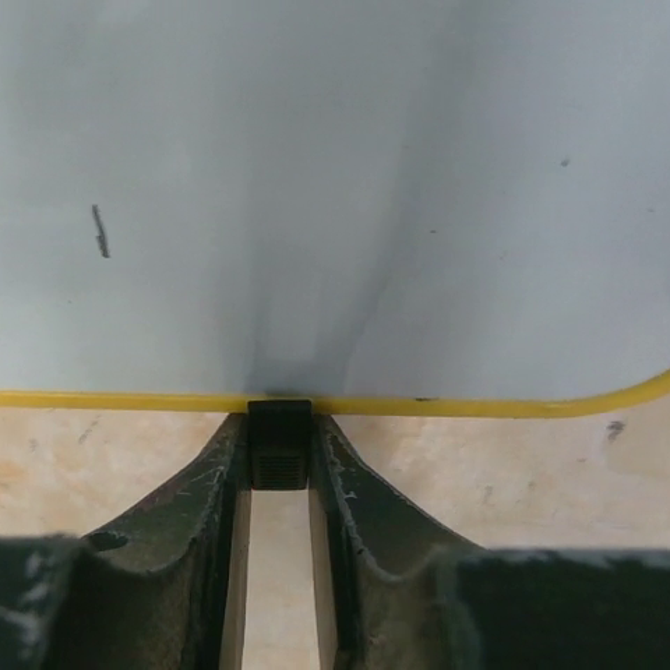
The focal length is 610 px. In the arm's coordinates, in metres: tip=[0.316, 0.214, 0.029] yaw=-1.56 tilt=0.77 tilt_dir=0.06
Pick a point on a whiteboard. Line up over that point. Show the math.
Whiteboard: at (457, 198)
Going straight down, the gripper lands at: (283, 422)
Offset right in the image ≈ 0.037 m
Offset up in the image ≈ 0.053 m
Image right, in the arm's axes = (cos(yaw), sin(yaw)) = (cos(-1.56), sin(-1.56)) = (0.011, -1.000)
Image up, in the arm's axes = (-sin(yaw), cos(yaw)) = (1.000, 0.011)
Move = offset right * image right + offset up * image up = 0.037 * (0.011, -1.000) + 0.053 * (1.000, 0.011) = (0.053, -0.036) m
New position = tip + move = (0.316, 0.214) + (0.053, -0.036) = (0.369, 0.178) m
Distance to move = sqrt(0.053^2 + (-0.036)^2) = 0.064 m
Lined up before moving (within 0.02 m)? 0.064 >= 0.02, so no
